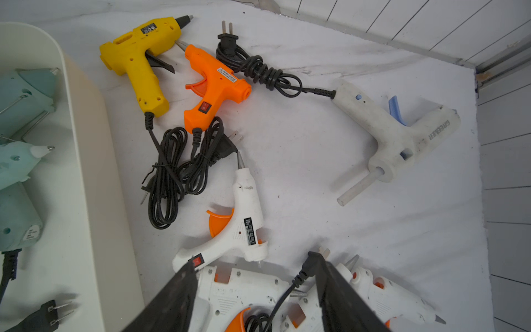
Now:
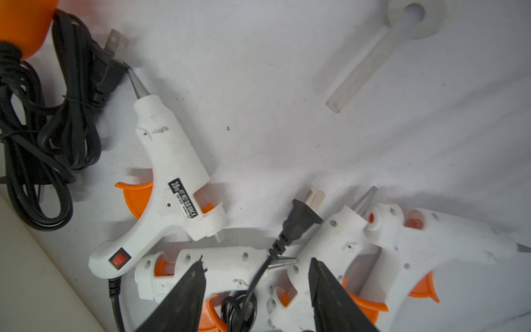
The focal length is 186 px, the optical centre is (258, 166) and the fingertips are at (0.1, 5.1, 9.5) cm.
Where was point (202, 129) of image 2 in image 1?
[264, 193]
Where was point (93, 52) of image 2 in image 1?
[224, 138]
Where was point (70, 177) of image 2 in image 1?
[182, 198]
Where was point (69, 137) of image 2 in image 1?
[197, 176]
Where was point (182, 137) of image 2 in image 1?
[257, 194]
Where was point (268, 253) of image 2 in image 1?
[291, 283]
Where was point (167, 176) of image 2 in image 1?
[244, 214]
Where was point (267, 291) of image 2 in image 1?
[279, 318]
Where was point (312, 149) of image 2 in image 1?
[324, 222]
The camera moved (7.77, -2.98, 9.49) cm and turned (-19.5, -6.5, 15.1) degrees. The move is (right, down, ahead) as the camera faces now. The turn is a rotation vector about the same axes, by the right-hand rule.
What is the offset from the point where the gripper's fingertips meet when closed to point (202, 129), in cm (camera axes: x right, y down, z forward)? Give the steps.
Match in image 1: (264, 193)
Lens distortion: small
With the camera's turn undone = (264, 193) rotated by (19.5, 6.5, -15.1) degrees = (284, 124)
Parallax in x = 284 - 202 = 82 px
Pixels from centre = 284 - 258 = 26 px
Depth = (focal length * move right - pixels from centre * move ahead) / parallax = (186 * 7.77 - 26 * 9.49) / 82 = (1445.22 - 246.74) / 82 = 1198.48 / 82 = 14.6 cm
Right of the camera ~ -4.5 cm
Down from the camera ~ -2.7 cm
Offset = (right, down, depth) - fingertips = (-4.5, -2.7, 14.6) - (0.1, 5.1, 9.5) = (-4.6, -7.8, 5.1) cm
Would closing now pinch that exact spot? no
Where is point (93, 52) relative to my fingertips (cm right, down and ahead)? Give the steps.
Match in image 1: (224, 138)
Lens distortion: small
With the camera's turn undone = (224, 138) rotated by (19.5, 6.5, -15.1) degrees = (227, 77)
Parallax in x = 227 - 93 = 134 px
Pixels from centre = 227 - 258 = -31 px
Depth = (focal length * move right - pixels from centre * move ahead) / parallax = (186 * 7.77 - (-31) * 9.49) / 134 = (1445.22 - (-294.19)) / 134 = 1739.41 / 134 = 13.0 cm
Right of the camera ~ -11.6 cm
Down from the camera ~ -7.4 cm
Offset = (right, down, depth) - fingertips = (-11.6, -7.4, 13.0) - (0.1, 5.1, 9.5) = (-11.7, -12.5, 3.5) cm
Would closing now pinch that exact spot? no
